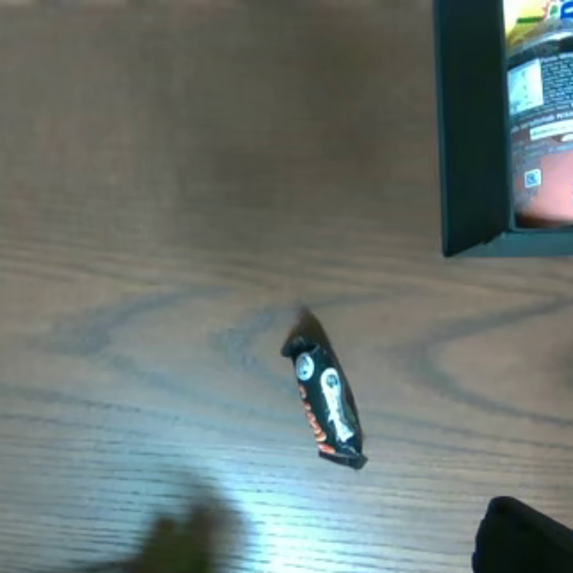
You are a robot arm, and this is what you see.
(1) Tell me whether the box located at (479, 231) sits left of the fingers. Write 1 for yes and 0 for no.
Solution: 0
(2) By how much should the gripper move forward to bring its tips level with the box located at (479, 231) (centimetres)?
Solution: 22.1
